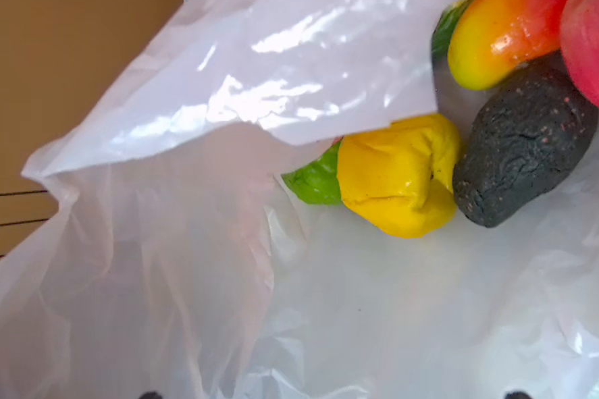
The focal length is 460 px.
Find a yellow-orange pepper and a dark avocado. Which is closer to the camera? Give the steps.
Yellow-orange pepper: at (398, 162), depth: about 25.0 cm
Dark avocado: at (537, 123), depth: about 20.9 cm
Depths: 20.9 < 25.0
Closer to the camera: dark avocado
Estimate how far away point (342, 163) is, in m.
0.273
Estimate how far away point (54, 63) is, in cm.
52.2
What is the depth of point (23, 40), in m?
0.496
